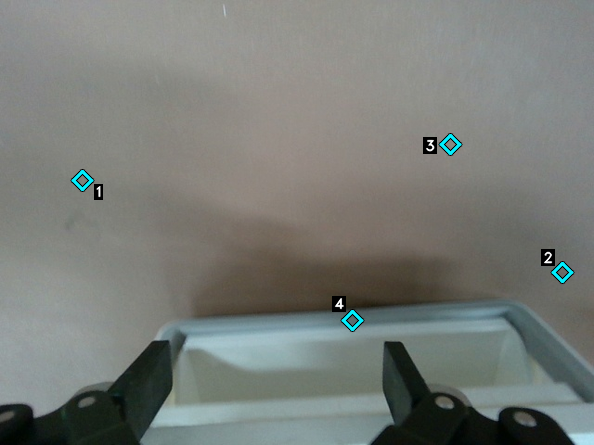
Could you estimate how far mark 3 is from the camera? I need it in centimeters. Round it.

24

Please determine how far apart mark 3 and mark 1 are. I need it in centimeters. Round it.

26

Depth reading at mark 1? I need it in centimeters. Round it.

25

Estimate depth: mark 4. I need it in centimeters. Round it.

28

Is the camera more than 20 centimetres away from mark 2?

yes

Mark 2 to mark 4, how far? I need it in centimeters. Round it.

17

